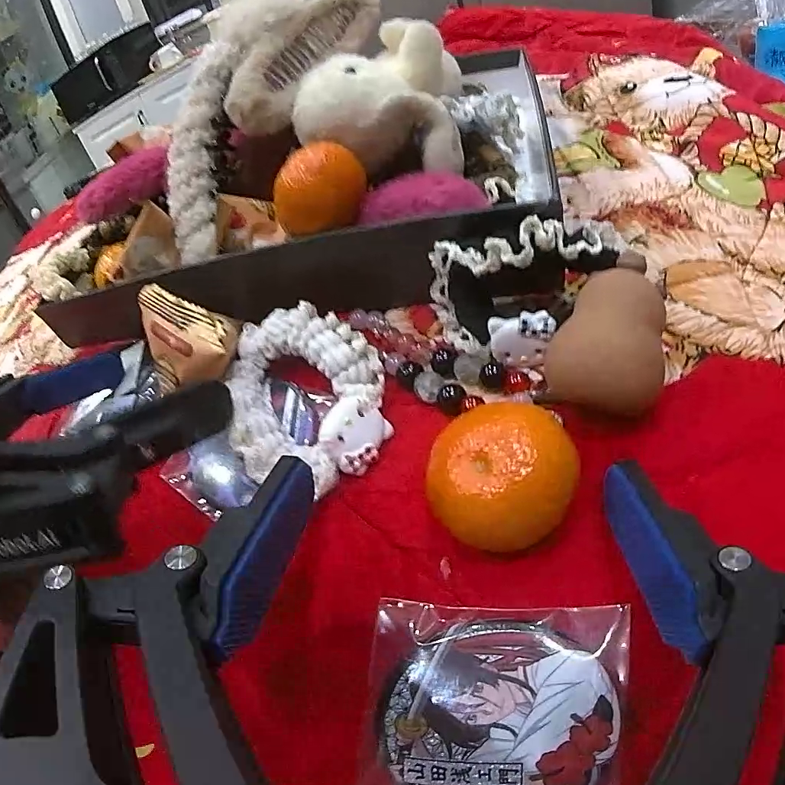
the white braided scrunchie near x=306, y=372 or the brown gourd near x=608, y=353 farther away: white braided scrunchie
object width the loose tangerine near x=502, y=475 (inches): 1.4
less depth (the black tray near x=329, y=265 vs the bagged anime badge near x=501, y=708): bagged anime badge
